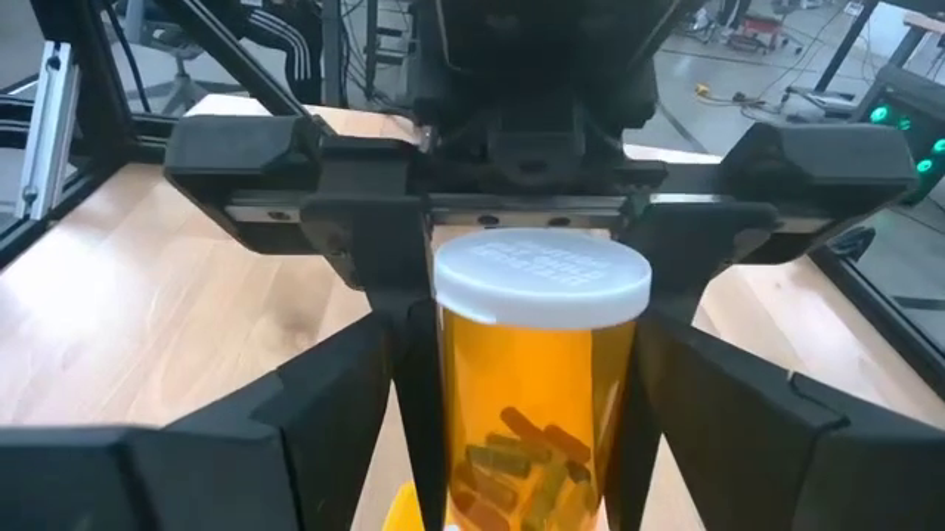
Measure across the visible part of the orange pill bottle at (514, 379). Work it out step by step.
Real span ~ 3.6 cm
Edges: (445, 379), (625, 379)
Span in pixels = 625 - 445 = 180 px
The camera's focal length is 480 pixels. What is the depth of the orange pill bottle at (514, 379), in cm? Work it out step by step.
Depth = focal length * real span / span in pixels = 480 * 3.6 / 180 = 9.6 cm
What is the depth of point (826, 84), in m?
3.604
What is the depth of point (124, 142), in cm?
45.8
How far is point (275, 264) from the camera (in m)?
0.386
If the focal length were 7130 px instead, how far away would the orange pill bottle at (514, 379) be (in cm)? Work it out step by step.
Depth = focal length * real span / span in pixels = 7130 * 3.6 / 180 = 142.6 cm
